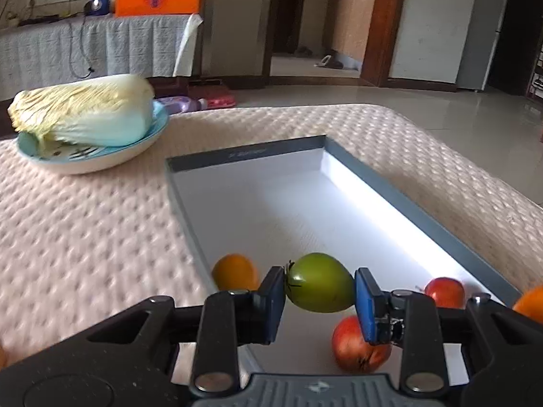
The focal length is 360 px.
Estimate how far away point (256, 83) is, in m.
2.180
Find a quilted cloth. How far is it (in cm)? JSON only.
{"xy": [59, 252], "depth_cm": 23.0}
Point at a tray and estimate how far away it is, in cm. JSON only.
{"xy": [422, 223], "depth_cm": 28.0}
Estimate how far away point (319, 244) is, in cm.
29.0
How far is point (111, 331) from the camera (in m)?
0.075
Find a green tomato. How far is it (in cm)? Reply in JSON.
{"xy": [320, 283], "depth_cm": 14.2}
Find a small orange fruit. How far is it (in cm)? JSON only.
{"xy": [234, 272], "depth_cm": 21.3}
